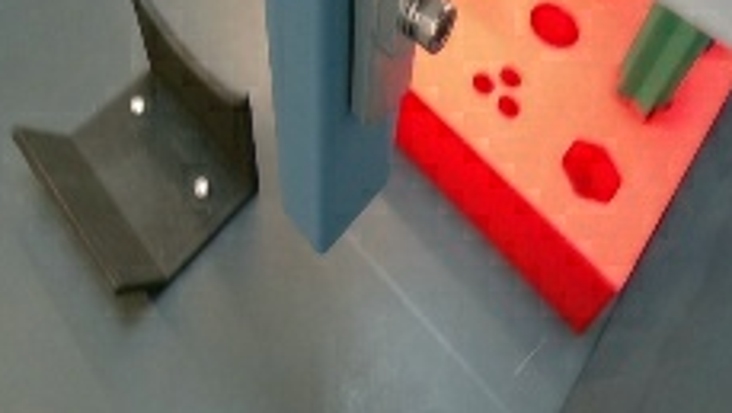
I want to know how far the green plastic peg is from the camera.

294 millimeters

